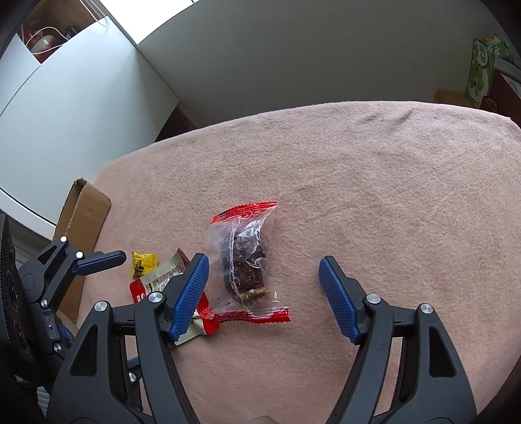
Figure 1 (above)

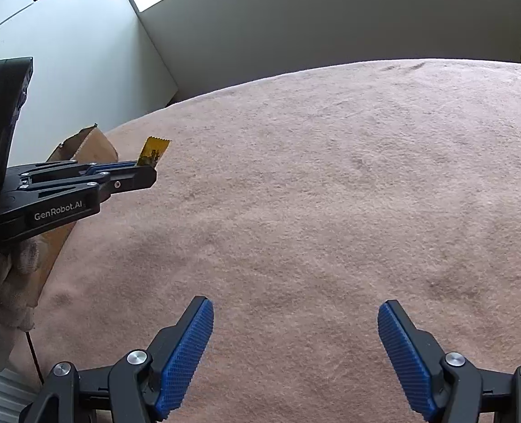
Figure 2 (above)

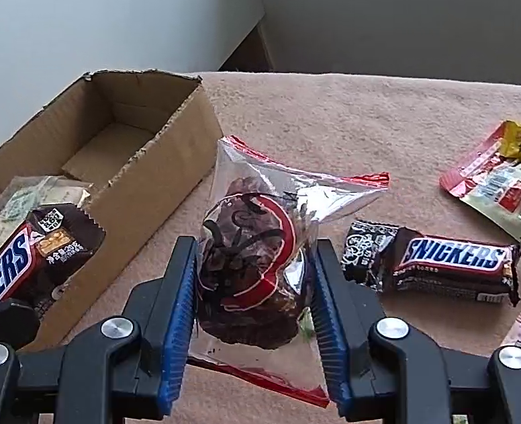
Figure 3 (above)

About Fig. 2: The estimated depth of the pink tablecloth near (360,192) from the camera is 184mm.
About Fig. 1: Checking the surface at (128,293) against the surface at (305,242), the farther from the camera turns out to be the surface at (128,293).
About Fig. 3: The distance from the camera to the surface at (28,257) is 113mm.
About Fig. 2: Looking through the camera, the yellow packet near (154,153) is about 208mm away.
